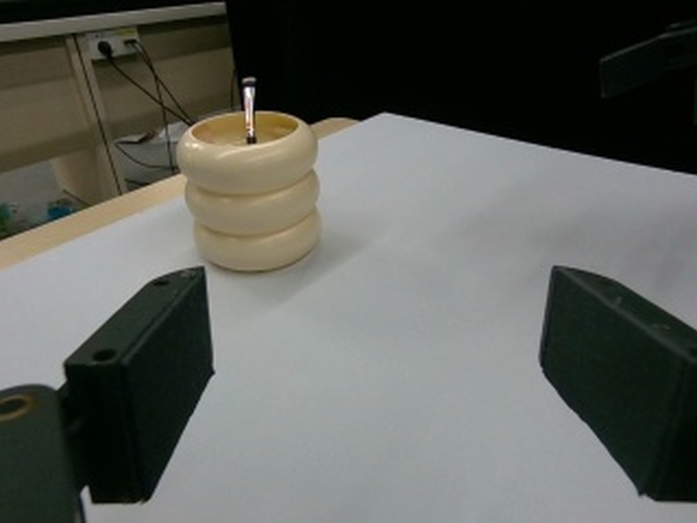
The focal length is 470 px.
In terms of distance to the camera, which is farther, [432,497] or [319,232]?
[319,232]

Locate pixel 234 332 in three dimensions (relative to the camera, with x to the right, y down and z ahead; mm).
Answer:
(-74, 46, 305)

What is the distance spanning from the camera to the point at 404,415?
0.823ft

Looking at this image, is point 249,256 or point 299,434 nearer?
point 299,434

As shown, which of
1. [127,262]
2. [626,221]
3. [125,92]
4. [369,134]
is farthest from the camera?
[125,92]

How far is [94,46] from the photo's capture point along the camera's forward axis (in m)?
1.486

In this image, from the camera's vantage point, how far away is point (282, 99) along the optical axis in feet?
4.736

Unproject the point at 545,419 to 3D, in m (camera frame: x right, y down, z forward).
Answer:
(0.103, 0.083, 0.248)

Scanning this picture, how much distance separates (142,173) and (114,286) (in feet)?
5.517

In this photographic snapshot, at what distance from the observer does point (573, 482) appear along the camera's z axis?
0.218 meters

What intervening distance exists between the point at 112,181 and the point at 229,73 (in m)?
0.604

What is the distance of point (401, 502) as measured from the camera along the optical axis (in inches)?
8.31

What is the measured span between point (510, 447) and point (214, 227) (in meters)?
0.237

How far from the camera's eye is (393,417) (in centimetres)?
25.0

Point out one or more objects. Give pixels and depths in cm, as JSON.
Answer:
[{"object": "holder", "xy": [249, 197], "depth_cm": 32.4}]

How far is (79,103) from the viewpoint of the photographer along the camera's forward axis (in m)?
1.530

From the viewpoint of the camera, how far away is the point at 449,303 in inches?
12.92

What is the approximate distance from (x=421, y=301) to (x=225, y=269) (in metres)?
0.152
